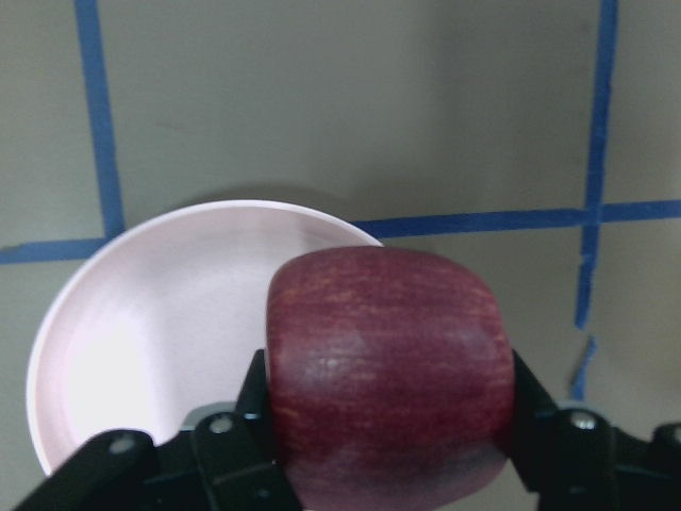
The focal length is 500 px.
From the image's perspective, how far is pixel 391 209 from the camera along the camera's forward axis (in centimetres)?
24.9

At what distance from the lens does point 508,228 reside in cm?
25.8

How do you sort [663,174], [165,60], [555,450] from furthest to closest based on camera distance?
[663,174] → [165,60] → [555,450]

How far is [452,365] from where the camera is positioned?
119mm

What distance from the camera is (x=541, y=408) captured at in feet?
0.38

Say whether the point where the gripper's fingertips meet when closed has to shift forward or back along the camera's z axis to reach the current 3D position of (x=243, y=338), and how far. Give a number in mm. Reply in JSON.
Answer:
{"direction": "forward", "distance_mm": 93}

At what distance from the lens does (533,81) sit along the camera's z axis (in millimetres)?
243

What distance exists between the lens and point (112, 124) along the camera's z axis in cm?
22.8

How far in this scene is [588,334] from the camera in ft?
0.91

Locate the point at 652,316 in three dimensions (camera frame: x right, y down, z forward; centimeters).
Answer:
(17.0, 3.5, 27.8)

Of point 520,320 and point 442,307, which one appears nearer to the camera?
point 442,307

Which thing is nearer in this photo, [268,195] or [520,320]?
[268,195]

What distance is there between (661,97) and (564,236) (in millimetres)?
84

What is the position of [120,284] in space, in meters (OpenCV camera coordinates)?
(-0.106, 0.014, 0.230)

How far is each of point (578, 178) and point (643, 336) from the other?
10.1 centimetres

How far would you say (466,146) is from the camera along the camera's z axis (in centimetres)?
24.6

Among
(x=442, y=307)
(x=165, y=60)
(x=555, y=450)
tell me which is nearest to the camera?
(x=555, y=450)

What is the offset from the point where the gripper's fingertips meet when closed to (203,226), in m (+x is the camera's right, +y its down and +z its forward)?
(-0.076, -0.051, 0.063)

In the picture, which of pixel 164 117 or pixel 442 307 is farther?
pixel 164 117

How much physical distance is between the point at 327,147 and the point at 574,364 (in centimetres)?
18.2

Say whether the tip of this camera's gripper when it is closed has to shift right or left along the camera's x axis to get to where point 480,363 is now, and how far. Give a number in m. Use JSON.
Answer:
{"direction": "right", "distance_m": 0.021}

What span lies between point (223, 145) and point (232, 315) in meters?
0.08

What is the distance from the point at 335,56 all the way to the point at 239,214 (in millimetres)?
86

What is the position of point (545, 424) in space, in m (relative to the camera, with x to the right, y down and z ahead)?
(0.044, 0.038, 0.112)

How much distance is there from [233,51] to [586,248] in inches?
8.01

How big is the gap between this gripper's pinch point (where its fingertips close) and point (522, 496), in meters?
0.20

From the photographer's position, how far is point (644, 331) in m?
0.28
